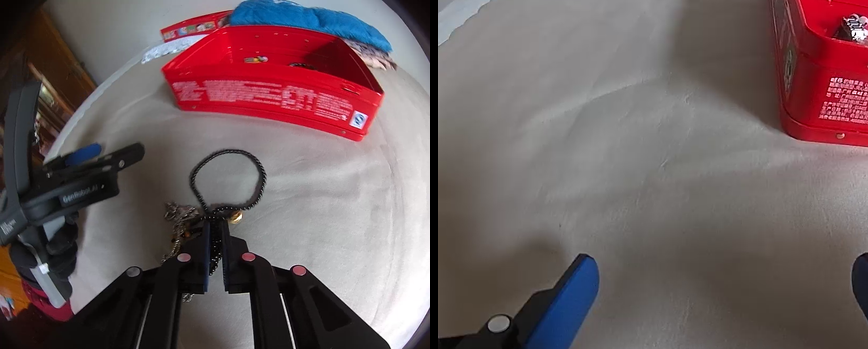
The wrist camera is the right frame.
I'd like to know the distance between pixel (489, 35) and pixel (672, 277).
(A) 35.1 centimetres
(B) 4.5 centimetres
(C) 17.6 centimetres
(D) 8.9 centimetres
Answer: (A) 35.1 centimetres
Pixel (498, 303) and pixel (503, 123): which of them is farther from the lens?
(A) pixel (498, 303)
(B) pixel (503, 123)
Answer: (B) pixel (503, 123)
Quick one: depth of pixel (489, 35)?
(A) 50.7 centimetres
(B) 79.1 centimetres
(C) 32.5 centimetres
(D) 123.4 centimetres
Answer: (C) 32.5 centimetres
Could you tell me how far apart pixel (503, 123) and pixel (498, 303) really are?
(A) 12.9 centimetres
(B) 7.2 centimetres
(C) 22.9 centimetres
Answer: (A) 12.9 centimetres
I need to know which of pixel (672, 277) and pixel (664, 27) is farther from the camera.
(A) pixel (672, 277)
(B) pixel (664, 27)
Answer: (B) pixel (664, 27)
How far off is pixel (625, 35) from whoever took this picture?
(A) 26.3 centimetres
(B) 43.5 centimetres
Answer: (A) 26.3 centimetres
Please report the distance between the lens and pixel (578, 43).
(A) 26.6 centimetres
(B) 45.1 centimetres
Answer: (A) 26.6 centimetres
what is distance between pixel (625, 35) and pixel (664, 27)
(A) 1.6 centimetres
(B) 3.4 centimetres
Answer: (B) 3.4 centimetres
